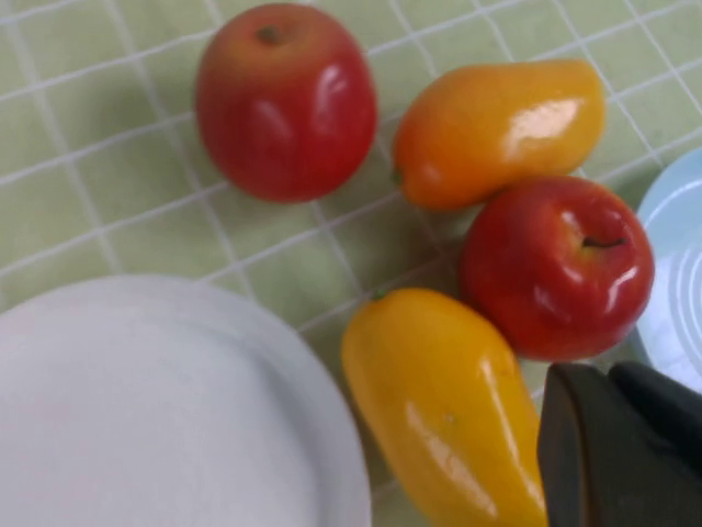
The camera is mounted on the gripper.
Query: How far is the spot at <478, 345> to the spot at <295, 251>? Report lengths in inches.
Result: 4.2 inches
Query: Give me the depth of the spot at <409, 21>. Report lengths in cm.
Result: 38.3 centimeters
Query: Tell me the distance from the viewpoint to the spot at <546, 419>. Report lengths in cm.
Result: 11.6 centimeters
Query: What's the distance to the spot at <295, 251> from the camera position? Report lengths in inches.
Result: 12.8 inches
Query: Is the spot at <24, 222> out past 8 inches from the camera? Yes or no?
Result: Yes
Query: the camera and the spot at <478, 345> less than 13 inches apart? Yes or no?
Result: Yes
